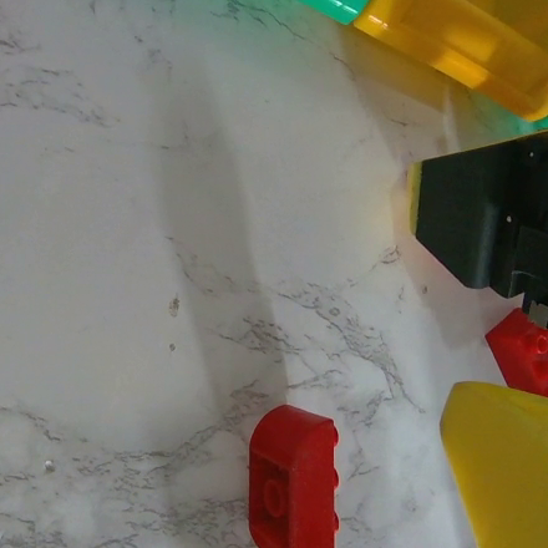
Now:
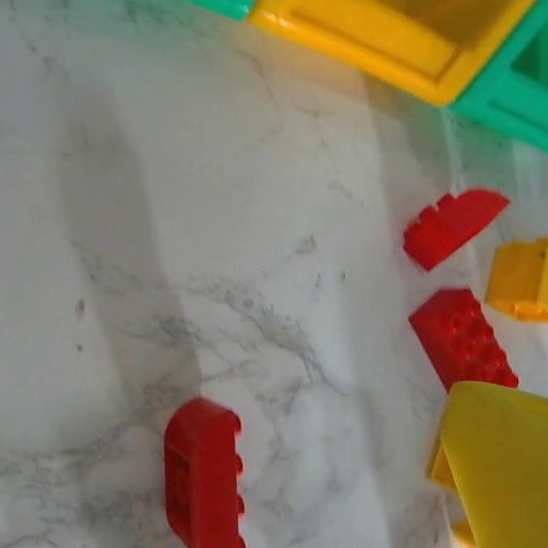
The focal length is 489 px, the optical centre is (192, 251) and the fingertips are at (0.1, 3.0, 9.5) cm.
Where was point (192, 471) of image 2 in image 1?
[292, 481]
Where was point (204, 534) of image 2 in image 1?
out of view
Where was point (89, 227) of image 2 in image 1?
[185, 223]
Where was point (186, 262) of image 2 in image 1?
[277, 265]
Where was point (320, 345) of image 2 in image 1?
[401, 359]
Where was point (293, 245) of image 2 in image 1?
[378, 255]
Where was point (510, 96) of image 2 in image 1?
out of view
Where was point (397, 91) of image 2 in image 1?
[483, 104]
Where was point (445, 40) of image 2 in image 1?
[545, 53]
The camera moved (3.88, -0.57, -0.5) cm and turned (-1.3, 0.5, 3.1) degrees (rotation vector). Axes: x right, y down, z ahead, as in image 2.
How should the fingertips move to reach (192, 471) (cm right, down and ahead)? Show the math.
In image 1: (292, 481)
Lens distortion: small
Corrected for the turn = (292, 481) rotated by (1.3, -0.5, -3.1) degrees = (298, 462)
Disparity in x = 298 - 192 = 106 px
Pixels from centre = 298 - 192 = 106 px
Depth = (focal length × move right - pixels from centre × move ahead) / disparity = (489 × 3.88 - 106 × (-0.5)) / 106 = (1897.32 - (-53)) / 106 = 1950.32 / 106 = 18.4 cm
Right of the camera = (x - centre x) × depth / focal length = (192 - 192) × 18.4 / 489 = 0.0 cm
Down from the camera = (y - centre y) × depth / focal length = (471 - 251) × 18.4 / 489 = 8.3 cm
From the fingertips = (right, down, depth) - fingertips = (0.0, 8.3, 18.4) - (0.1, 3.0, 9.5) = (-0.1, 5.3, 8.9) cm
Would the fingertips close on that exact spot? no
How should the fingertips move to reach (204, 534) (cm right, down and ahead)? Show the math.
In image 1: out of view, so can't triangulate
Depth by eye ≈ 18.0 cm
Right of the camera = (x - centre x) × depth / focal length = (204 - 192) × 18.0 / 489 = 0.4 cm
Down from the camera = (y - centre y) × depth / focal length = (534 - 251) × 18.0 / 489 = 10.4 cm
From the fingertips = (right, down, depth) - fingertips = (0.4, 10.4, 18.0) - (0.1, 3.0, 9.5) = (0.3, 7.4, 8.5) cm
Would the fingertips close on that exact spot? no
